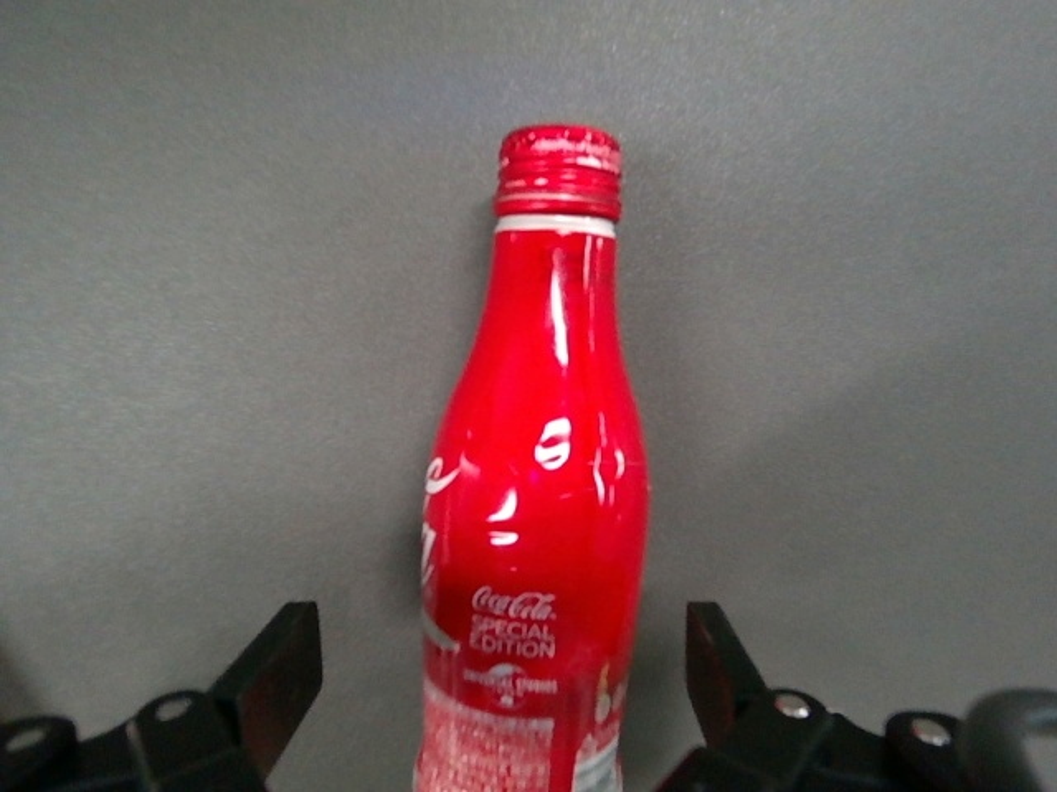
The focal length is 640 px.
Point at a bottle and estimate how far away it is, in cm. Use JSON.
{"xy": [532, 495], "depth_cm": 12.7}
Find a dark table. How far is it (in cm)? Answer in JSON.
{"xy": [199, 248], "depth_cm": 16.2}
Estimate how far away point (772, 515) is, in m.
0.18
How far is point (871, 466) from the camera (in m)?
0.18
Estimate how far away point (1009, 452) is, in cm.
18.0
